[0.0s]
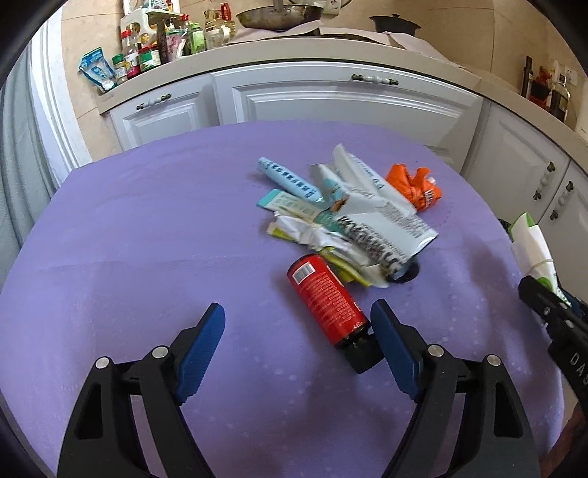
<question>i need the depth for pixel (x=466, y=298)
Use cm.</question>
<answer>12.2 cm</answer>
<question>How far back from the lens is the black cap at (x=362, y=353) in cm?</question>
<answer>9.6 cm</answer>
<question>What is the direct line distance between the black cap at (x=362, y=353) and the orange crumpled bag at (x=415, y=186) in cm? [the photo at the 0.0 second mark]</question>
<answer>13.7 cm</answer>
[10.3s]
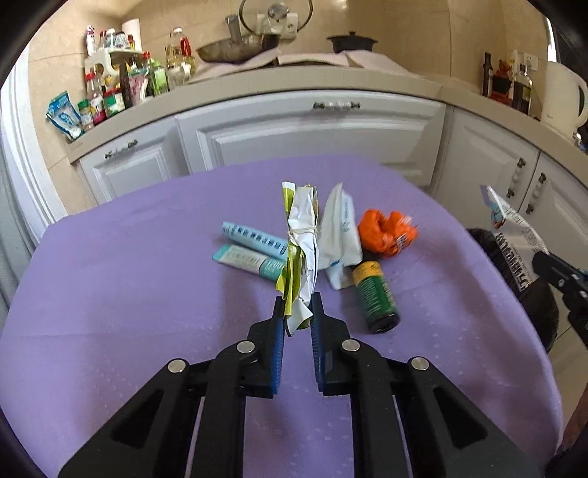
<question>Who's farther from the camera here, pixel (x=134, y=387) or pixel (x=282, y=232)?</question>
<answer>pixel (x=282, y=232)</answer>
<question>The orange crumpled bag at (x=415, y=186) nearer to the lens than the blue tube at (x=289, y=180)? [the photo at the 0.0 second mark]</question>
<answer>yes</answer>
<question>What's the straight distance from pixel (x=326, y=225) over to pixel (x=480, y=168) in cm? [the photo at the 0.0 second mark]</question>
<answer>75.0 cm</answer>
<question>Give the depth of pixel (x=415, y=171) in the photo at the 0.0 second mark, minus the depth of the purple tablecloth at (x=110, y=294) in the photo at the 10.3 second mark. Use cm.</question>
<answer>5.1 cm</answer>
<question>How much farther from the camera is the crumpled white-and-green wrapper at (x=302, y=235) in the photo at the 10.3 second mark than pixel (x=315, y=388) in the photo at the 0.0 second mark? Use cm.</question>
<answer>2.7 cm</answer>
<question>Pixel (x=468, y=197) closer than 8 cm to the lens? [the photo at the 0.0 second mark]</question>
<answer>no</answer>
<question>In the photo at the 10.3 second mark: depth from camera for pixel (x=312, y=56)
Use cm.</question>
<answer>46.8 cm</answer>
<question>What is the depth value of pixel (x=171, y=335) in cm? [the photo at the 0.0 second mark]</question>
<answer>11.7 cm</answer>
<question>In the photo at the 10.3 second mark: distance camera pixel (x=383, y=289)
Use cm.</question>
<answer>14.8 cm</answer>
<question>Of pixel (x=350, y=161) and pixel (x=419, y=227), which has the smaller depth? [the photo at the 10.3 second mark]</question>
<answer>pixel (x=419, y=227)</answer>
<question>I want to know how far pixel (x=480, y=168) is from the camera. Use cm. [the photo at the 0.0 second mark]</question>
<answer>53.4 cm</answer>
